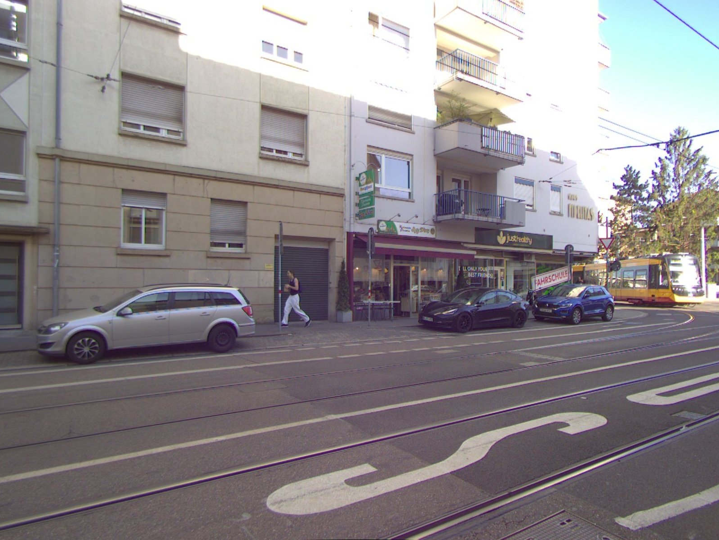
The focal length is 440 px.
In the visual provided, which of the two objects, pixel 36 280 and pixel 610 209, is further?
pixel 610 209

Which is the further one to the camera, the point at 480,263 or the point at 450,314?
the point at 480,263

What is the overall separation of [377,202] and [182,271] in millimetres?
7758

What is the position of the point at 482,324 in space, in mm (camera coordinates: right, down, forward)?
(4447, 1876, 15932)

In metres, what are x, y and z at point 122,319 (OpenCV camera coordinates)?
(-4.89, 0.97, 9.17)

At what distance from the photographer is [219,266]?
557 inches

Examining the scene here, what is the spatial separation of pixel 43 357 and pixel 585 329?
14.5 m

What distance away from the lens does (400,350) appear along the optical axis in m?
9.45

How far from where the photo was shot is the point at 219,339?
10.3m

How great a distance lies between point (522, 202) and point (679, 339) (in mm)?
10168

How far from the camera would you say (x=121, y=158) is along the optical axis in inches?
495

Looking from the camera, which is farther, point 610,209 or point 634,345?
point 610,209

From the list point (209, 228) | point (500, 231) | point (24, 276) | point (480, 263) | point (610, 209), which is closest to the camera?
point (24, 276)

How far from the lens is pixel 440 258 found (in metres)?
20.5

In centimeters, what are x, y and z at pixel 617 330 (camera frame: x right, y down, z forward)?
(778, 174, 1327)

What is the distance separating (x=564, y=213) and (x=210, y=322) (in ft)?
69.2

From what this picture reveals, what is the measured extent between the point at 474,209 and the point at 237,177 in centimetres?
1241

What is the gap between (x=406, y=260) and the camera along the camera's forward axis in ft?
74.7

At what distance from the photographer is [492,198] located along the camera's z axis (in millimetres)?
21440

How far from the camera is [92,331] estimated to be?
8.96 m

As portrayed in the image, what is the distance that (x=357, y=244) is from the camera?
57.5ft

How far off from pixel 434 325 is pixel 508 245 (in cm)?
861

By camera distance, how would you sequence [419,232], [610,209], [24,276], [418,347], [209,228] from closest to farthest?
1. [418,347]
2. [24,276]
3. [209,228]
4. [419,232]
5. [610,209]
